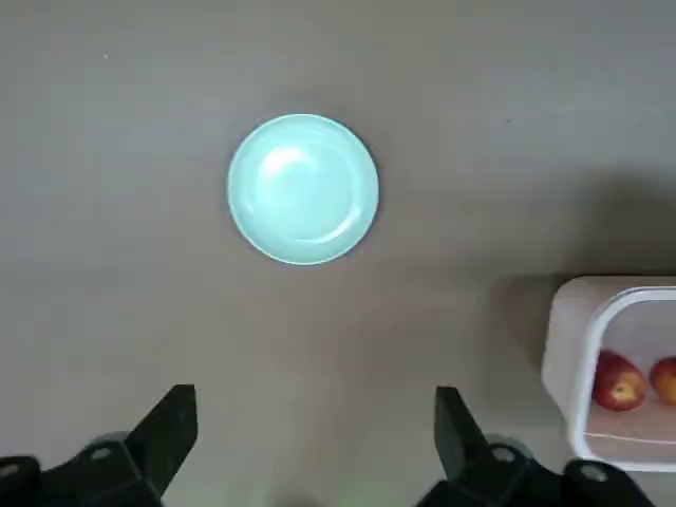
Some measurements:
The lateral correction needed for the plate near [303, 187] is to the left.
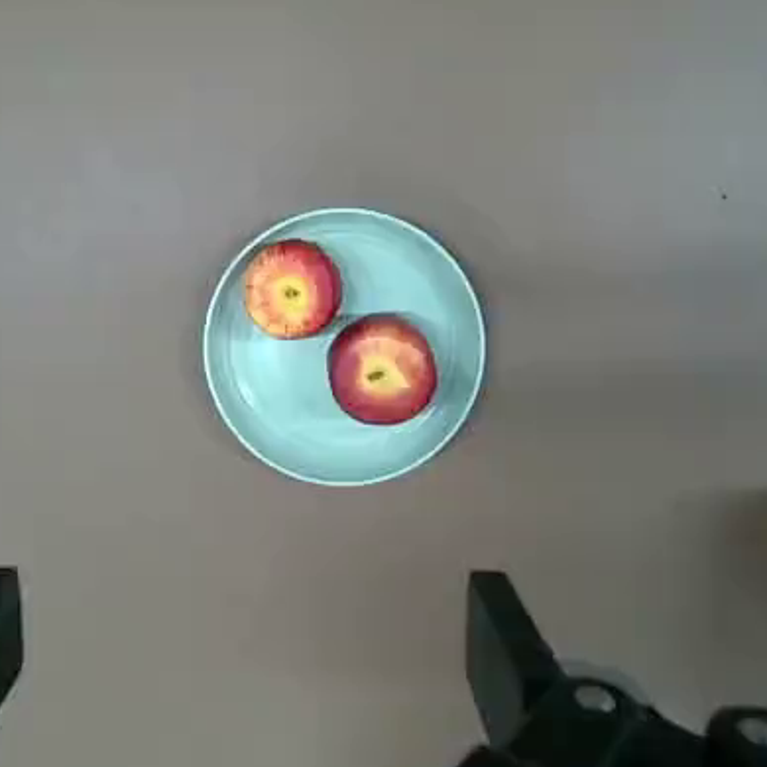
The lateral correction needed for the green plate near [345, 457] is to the right.
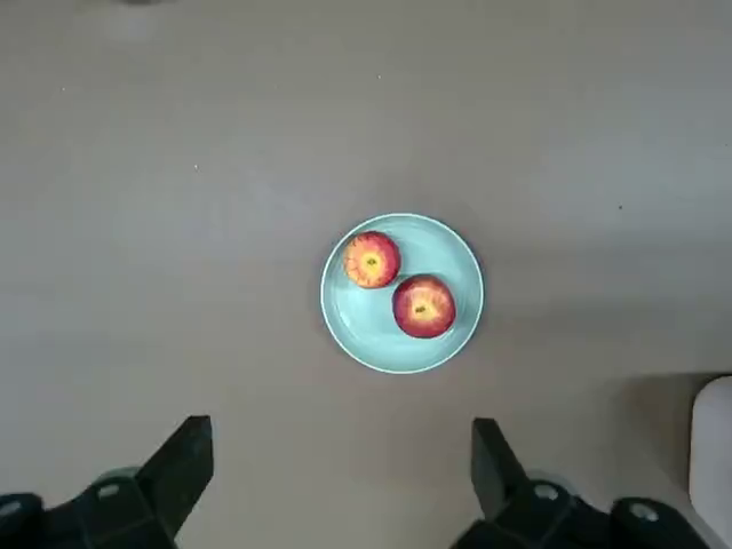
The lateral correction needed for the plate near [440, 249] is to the right.
